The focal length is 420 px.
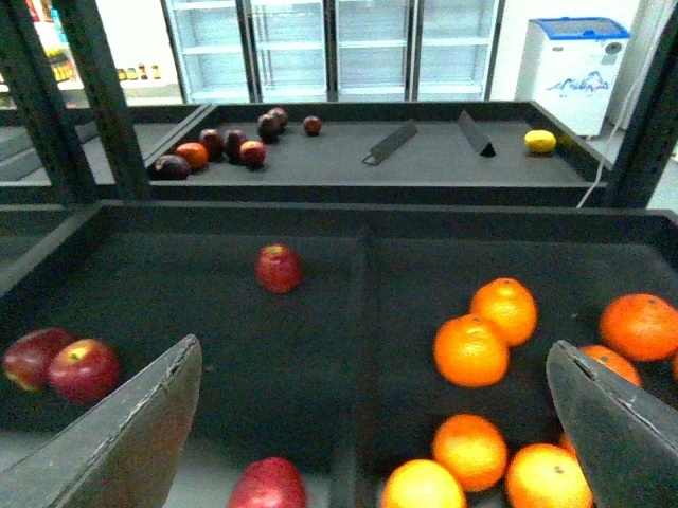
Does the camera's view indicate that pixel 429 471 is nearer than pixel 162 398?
No

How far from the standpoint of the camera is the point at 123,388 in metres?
0.077

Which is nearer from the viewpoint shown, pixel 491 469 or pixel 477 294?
pixel 491 469

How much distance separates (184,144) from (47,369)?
2.694ft

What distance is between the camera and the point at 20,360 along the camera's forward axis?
56.2 centimetres

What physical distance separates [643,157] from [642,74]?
0.815 feet

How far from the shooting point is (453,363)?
536 millimetres

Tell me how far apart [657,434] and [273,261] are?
0.686 metres

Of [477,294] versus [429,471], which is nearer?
[429,471]

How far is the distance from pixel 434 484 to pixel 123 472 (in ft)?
1.259

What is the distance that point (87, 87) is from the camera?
2.732ft

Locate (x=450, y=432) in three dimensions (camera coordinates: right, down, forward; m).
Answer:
(0.119, 0.186, 0.449)

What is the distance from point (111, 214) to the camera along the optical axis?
36.15 inches

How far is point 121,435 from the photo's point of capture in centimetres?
6.8

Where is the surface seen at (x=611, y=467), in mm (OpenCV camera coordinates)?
(52, 40, 80)

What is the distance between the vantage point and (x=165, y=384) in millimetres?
80

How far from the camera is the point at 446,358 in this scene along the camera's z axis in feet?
1.784
